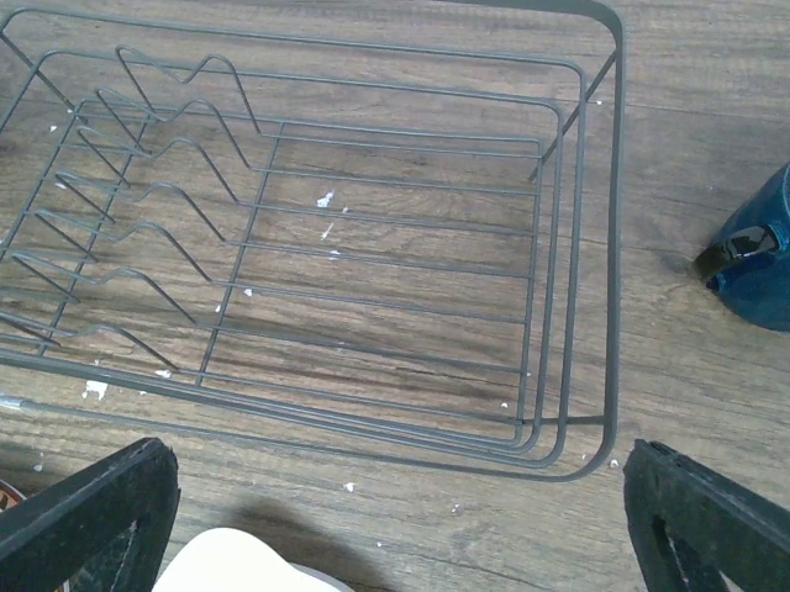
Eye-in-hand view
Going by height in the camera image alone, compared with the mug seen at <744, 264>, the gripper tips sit lower.
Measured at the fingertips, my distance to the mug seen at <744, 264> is 0.266 m.
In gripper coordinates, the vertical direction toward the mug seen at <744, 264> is down.
